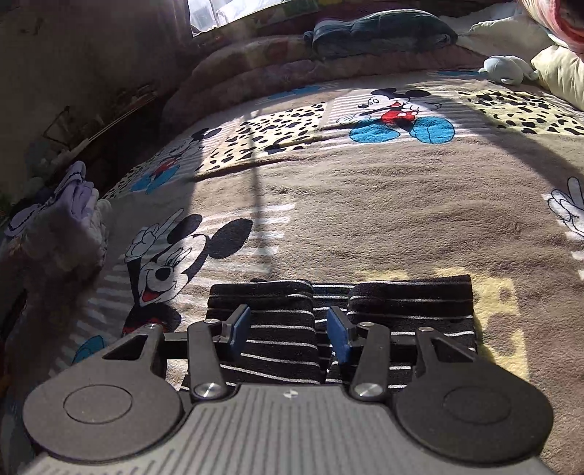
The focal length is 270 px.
<question>So is the surface at (212, 19) further from the camera than 50 centimeters, would you say?</question>
<answer>yes</answer>
<question>Any idea how far the surface at (262, 300) is from the surface at (424, 147)?</question>
<answer>I get 31.7 centimeters.</answer>
<question>I want the depth gap: how far behind the surface at (95, 310) is the surface at (392, 95)?</question>
<answer>Around 24.4 centimeters, I think.</answer>
